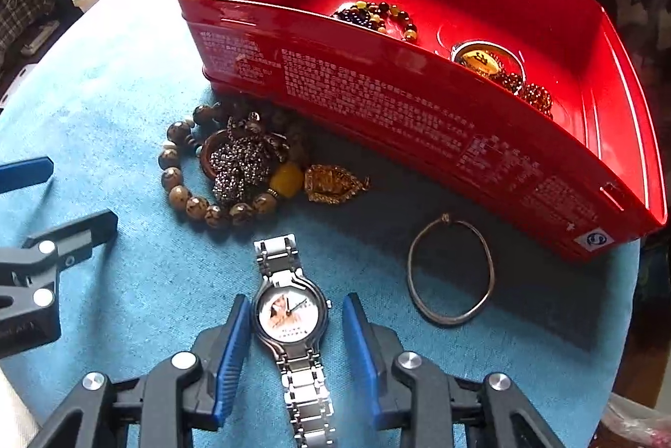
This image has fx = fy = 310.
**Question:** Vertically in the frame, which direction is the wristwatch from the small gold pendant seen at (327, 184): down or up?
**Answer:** down

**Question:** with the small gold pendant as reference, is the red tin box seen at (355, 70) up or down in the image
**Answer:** up

